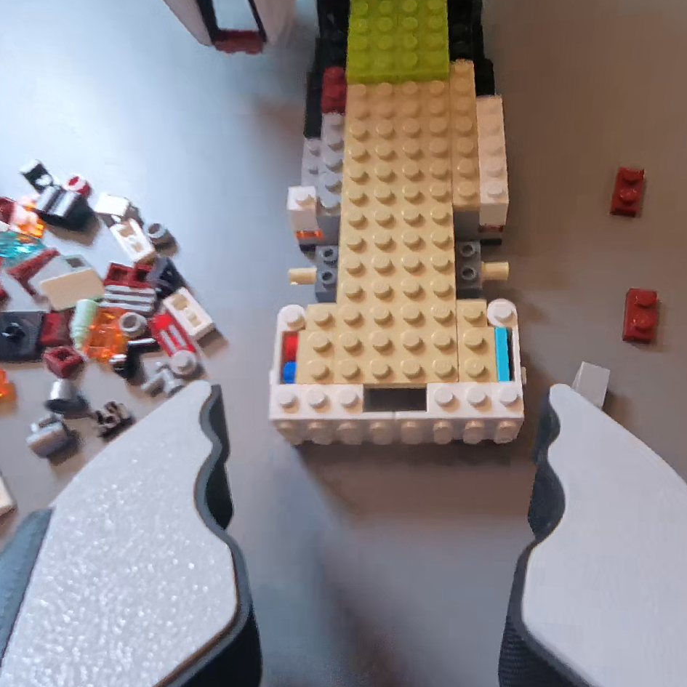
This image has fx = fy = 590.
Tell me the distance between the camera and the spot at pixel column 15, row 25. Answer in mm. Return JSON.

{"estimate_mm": 271}

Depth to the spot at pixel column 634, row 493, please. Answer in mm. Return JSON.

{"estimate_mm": 88}

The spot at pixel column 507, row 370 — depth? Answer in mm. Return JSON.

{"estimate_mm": 144}

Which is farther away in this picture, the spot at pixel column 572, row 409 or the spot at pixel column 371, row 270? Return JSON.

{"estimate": "spot at pixel column 371, row 270"}

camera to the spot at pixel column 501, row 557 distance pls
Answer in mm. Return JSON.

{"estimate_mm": 143}

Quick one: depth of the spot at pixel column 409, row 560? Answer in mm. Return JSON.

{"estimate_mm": 146}

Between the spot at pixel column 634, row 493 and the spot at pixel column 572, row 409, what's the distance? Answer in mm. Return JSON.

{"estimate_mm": 25}

